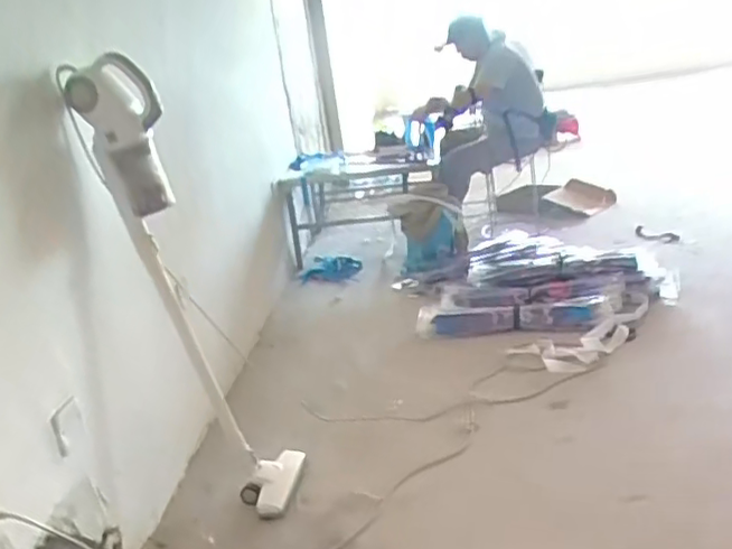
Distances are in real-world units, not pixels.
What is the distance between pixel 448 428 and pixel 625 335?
27.82 inches

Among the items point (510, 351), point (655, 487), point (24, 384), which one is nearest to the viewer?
point (24, 384)

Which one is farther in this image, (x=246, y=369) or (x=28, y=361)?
(x=246, y=369)

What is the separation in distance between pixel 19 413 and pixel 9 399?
0.120 ft

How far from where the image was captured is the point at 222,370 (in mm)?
1625

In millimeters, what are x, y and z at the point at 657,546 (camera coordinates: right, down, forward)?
(616, 574, 1487)

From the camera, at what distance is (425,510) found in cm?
158.2

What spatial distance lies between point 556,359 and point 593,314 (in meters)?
0.260

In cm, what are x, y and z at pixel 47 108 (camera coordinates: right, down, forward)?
(-59.4, -31.0, 131.3)

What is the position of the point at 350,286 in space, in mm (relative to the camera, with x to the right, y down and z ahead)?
(-61, 48, 2848)

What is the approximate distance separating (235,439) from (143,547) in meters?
0.301

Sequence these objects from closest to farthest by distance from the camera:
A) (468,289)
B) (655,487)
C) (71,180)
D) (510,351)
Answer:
(71,180)
(655,487)
(510,351)
(468,289)

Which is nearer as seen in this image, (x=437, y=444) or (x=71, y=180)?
(x=71, y=180)

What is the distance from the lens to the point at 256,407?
1.772 m

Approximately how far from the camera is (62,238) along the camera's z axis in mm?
1340

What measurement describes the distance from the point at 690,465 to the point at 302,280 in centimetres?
168.4

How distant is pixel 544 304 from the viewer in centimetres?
231.0

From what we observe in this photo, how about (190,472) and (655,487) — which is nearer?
(655,487)

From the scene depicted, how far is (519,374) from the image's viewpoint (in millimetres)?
2038

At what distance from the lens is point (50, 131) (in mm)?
1328

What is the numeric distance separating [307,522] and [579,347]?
989mm

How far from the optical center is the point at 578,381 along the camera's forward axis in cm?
193.0

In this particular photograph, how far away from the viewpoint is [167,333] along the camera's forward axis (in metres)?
1.544
